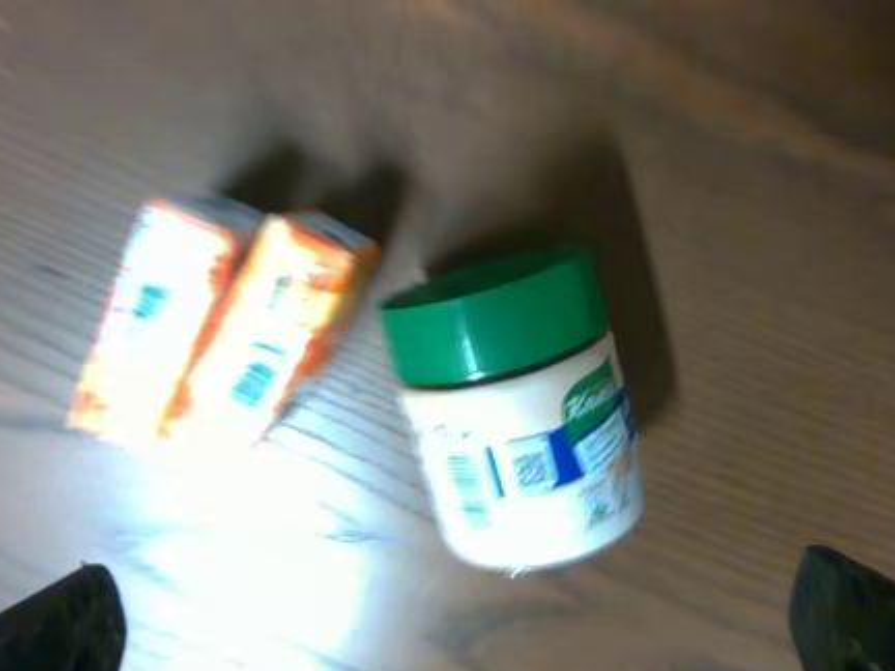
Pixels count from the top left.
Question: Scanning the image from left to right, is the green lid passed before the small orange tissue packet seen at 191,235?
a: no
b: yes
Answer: a

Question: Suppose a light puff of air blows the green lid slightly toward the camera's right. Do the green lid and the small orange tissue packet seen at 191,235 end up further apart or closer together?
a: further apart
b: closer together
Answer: a

